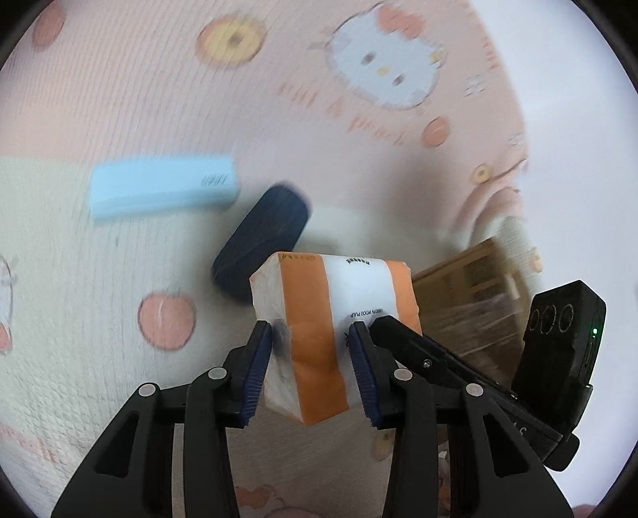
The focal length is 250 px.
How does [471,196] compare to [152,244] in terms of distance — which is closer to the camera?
[152,244]

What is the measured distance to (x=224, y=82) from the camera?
0.19 metres

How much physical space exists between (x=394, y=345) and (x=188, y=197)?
23.1cm

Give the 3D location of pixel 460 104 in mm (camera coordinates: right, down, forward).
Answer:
(255, -289, 305)

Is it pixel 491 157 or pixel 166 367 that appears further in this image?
pixel 491 157

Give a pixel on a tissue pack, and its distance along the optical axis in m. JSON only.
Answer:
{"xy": [319, 294], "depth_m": 0.127}

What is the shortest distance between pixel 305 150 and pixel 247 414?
0.31 m

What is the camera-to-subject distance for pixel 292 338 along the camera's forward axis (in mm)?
115

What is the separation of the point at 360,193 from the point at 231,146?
0.22m

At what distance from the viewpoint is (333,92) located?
249mm

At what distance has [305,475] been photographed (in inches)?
8.26

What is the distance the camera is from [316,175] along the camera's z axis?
0.33 meters

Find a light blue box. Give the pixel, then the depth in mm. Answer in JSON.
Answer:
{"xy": [160, 191], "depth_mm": 203}

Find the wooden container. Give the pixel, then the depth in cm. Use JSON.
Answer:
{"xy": [470, 294], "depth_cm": 24.2}

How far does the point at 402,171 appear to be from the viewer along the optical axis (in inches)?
15.30

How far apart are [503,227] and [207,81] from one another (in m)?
0.61

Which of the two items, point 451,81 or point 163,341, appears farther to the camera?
point 451,81

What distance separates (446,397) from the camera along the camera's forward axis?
0.07 m

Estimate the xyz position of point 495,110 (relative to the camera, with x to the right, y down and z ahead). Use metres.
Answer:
(0.366, -0.321, 0.321)

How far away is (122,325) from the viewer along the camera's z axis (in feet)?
0.57

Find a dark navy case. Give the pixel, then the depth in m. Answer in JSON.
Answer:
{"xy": [263, 239], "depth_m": 0.250}
